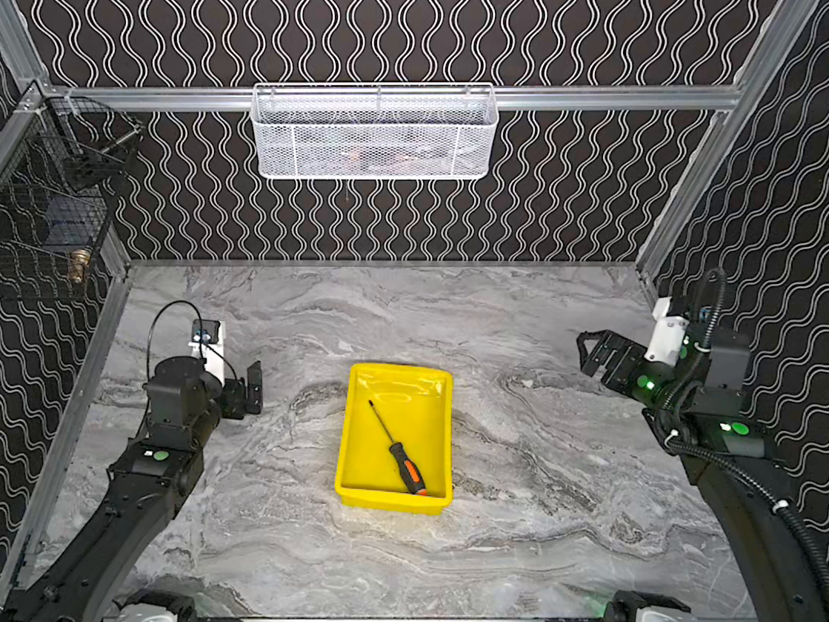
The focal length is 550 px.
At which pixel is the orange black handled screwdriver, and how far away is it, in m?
(411, 473), 0.894 m
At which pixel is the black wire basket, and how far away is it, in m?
(43, 227), 0.938 m
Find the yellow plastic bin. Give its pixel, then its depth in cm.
(415, 405), 100.7 cm
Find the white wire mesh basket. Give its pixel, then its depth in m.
(372, 132), 0.617 m
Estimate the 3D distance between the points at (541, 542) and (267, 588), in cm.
42.4
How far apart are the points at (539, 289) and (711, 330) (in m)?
0.624
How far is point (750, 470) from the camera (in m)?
0.517
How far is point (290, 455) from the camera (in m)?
0.946
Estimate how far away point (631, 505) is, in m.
0.894
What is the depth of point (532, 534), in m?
0.868
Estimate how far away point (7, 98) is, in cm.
88.9
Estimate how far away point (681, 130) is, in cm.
101.9
